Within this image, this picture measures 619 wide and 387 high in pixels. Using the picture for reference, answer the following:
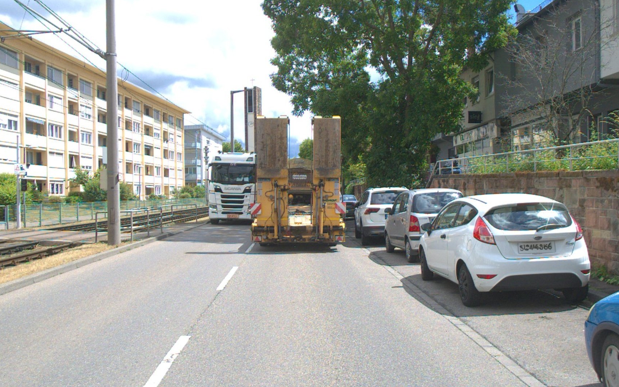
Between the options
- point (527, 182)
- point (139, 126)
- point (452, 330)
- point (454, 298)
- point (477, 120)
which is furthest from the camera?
point (139, 126)

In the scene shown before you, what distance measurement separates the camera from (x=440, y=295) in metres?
9.07

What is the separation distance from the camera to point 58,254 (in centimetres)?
1685

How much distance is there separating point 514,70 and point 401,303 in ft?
62.7

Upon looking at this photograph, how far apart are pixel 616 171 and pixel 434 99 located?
52.8ft

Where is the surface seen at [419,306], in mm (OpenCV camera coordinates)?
(1546, 1503, 8202)

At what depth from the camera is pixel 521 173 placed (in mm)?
12347

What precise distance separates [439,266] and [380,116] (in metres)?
16.3

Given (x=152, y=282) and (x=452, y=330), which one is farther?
(x=152, y=282)

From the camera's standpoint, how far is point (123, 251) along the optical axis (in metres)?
15.0

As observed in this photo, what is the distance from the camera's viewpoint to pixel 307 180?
86.8 ft

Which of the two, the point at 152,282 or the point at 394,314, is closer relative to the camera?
the point at 394,314

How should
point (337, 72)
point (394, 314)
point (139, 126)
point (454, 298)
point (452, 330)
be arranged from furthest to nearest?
point (139, 126), point (337, 72), point (454, 298), point (394, 314), point (452, 330)

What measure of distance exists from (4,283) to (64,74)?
53.2m

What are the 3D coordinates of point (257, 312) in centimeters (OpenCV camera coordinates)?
(-69, 148, 764)

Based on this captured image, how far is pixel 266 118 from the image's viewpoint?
15250mm

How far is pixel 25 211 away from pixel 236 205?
13532 millimetres

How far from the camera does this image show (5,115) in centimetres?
4910

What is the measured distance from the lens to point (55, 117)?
187 feet

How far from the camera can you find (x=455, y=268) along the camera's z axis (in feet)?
28.8

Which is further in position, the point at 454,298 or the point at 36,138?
the point at 36,138

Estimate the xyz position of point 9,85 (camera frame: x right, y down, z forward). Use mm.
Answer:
(-25650, -8770, 49880)

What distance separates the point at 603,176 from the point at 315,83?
2265 cm
